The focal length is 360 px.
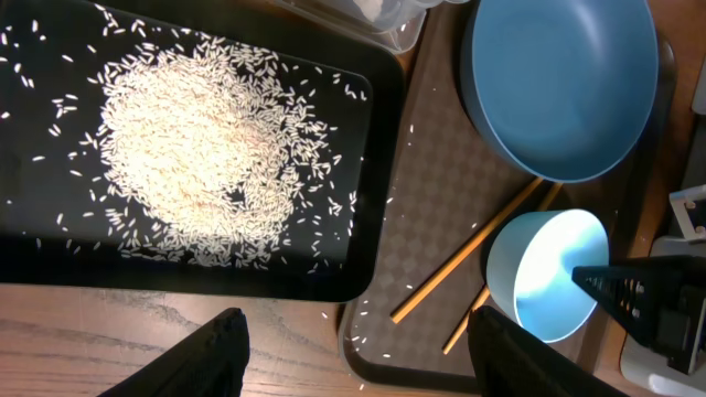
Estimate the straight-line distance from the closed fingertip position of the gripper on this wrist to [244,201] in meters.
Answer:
0.20

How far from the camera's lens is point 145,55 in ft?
0.80

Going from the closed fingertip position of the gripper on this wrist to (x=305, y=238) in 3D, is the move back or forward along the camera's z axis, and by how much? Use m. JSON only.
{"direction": "forward", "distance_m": 0.192}

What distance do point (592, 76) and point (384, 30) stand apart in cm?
21.9

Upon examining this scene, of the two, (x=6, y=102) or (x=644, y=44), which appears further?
(x=644, y=44)

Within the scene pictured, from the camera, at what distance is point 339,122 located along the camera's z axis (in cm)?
28.8

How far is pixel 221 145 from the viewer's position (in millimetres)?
262

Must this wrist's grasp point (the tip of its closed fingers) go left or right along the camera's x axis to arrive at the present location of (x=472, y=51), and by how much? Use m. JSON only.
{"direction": "right", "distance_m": 0.089}

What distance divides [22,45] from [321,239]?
0.23m

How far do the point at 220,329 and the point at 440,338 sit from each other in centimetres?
29.3

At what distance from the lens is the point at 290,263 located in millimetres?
286

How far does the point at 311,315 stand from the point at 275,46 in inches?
8.44

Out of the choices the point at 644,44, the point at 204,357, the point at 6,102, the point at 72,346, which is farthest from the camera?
the point at 644,44

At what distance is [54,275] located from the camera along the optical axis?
21.8 centimetres

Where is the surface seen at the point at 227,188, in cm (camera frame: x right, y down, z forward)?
(-9.5, -0.8, 26.6)

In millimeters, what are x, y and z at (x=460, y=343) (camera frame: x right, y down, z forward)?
(101, 138, 342)

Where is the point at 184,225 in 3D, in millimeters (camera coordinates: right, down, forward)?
(-124, 19, 259)

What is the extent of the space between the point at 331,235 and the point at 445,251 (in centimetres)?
10.9

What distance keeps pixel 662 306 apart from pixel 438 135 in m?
0.21

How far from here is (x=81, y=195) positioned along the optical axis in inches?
9.37

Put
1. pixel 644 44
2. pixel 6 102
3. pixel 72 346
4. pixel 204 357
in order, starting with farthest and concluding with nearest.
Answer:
pixel 644 44, pixel 72 346, pixel 6 102, pixel 204 357

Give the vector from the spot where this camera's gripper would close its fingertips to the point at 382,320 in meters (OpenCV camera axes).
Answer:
(0.024, 0.072, 0.219)

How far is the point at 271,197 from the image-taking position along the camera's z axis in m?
0.28

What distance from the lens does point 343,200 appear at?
11.62 inches

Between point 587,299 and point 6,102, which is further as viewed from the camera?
point 587,299

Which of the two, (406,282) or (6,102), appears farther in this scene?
(406,282)

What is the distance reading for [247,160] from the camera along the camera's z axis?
0.881 ft
